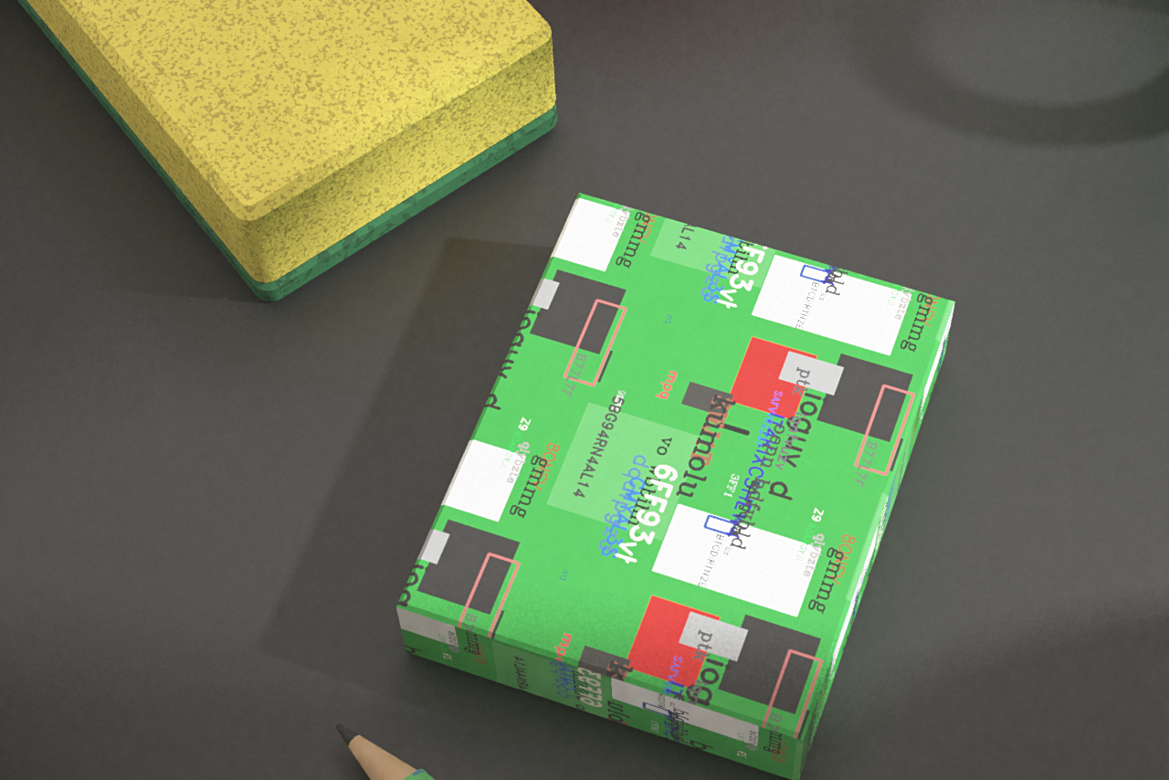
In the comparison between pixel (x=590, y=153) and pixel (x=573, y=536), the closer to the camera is pixel (x=573, y=536).
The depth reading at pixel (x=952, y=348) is 48 centimetres.
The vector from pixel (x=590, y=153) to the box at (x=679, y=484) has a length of 9 centimetres.
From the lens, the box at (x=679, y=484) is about 45 centimetres away.
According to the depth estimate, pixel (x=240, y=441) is 48 centimetres from the camera.
